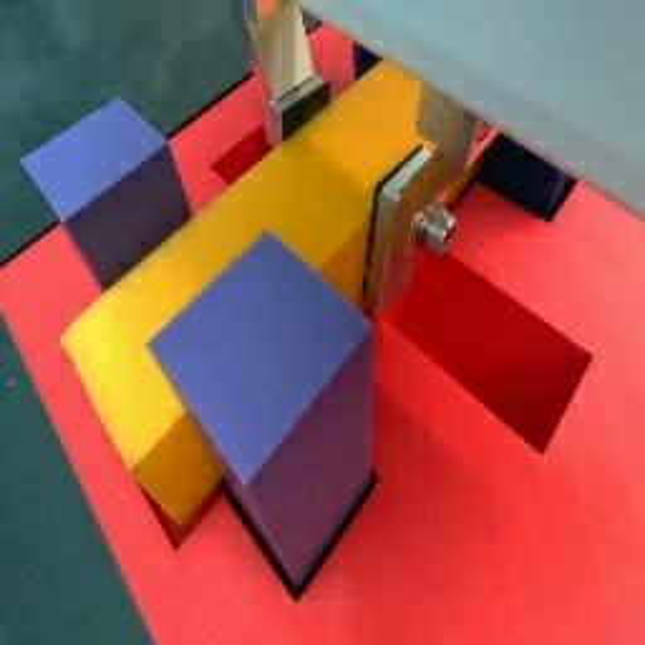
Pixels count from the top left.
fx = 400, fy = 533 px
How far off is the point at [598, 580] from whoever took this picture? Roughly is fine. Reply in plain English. Seen from the camera, the point at [598, 580] lies at a depth of 10 centimeters.
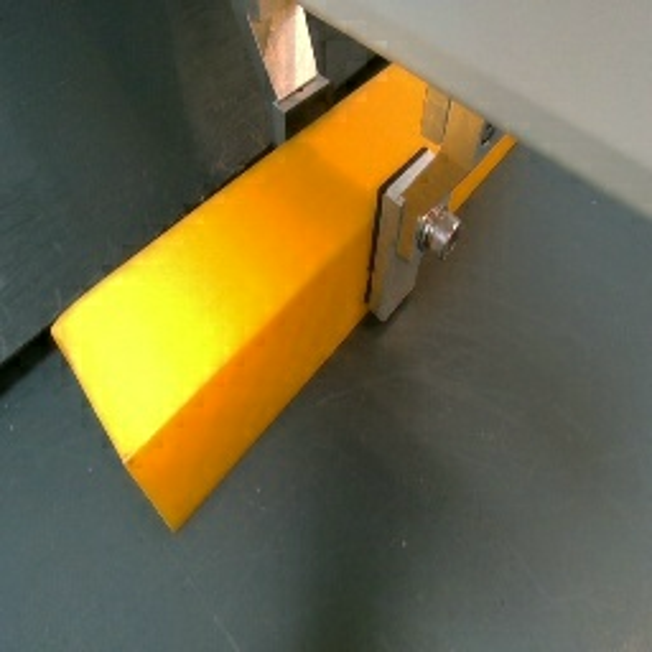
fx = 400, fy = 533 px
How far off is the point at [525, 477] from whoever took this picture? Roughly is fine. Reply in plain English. Seen from the camera, the point at [525, 477] lies at a depth of 11 centimeters.
